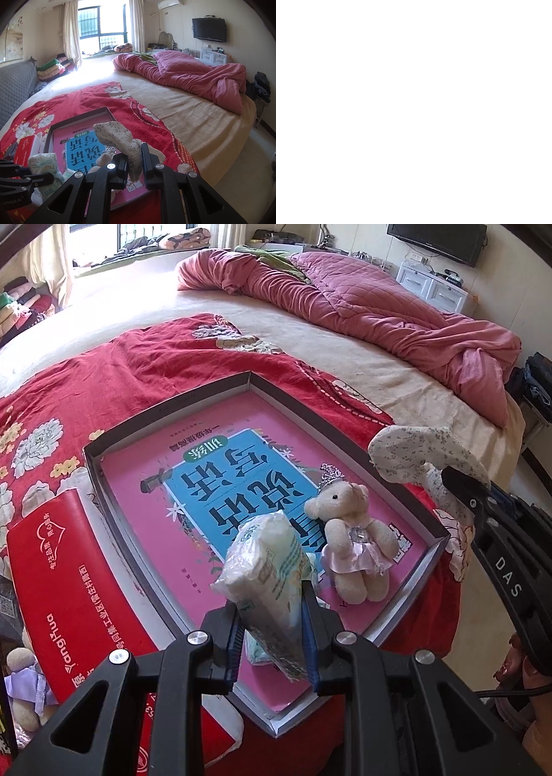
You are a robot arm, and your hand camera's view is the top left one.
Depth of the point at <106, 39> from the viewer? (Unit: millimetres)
2743
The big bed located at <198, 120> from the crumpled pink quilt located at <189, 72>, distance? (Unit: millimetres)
393
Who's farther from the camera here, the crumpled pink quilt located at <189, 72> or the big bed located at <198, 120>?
crumpled pink quilt
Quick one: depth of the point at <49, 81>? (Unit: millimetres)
1298
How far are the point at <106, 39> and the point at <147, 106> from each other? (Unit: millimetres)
3632
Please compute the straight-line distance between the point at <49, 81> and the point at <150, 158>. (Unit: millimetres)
2047
